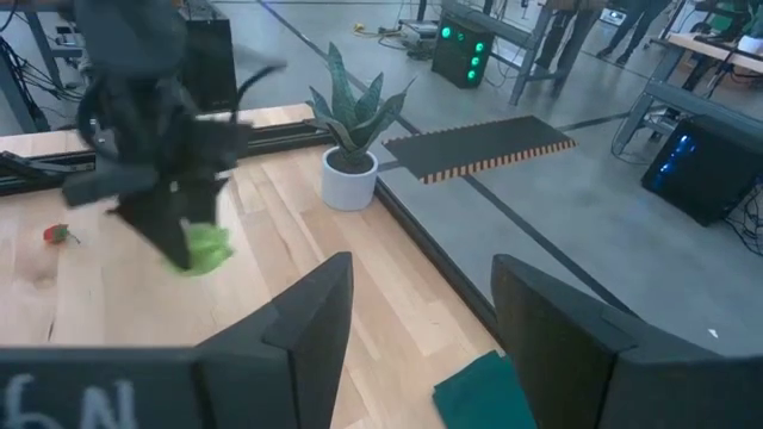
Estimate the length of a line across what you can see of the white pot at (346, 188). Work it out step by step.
Physical size ≈ 9.1 cm
Edges: (322, 178), (376, 178)
Size in pixels = 376 - 322 = 54 px
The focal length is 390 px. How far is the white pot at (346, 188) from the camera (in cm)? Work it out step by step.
Distance = focal length · physical size / size in pixels = 390 · 9.1 / 54 = 65.7 cm
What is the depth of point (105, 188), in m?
0.287
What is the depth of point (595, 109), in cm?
367.7
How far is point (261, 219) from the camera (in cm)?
63.0
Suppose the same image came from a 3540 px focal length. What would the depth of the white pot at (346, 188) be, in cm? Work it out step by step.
Distance = focal length · physical size / size in pixels = 3540 · 9.1 / 54 = 596.6 cm
